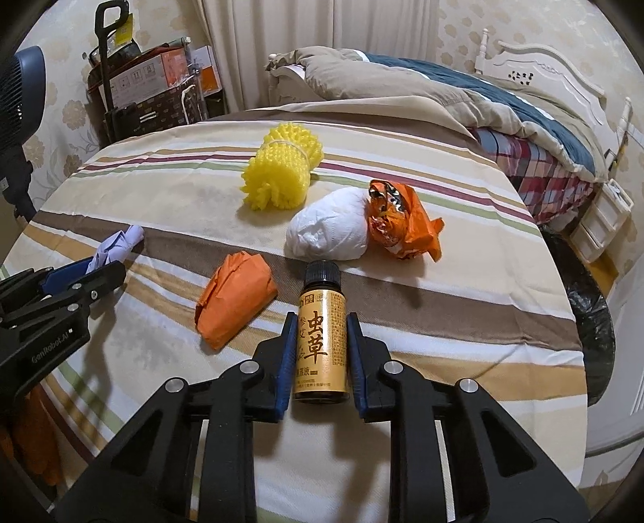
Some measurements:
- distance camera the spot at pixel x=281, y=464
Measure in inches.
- approximately 3.2 inches
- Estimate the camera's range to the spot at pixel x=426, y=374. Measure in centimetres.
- approximately 10.8 centimetres
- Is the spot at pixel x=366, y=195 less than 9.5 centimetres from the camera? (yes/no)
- no
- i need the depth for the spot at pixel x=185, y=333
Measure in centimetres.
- approximately 12.1 centimetres
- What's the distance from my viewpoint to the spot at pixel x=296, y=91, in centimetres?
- approximately 89.1 centimetres
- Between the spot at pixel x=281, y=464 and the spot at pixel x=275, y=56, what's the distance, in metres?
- approximately 1.824 metres
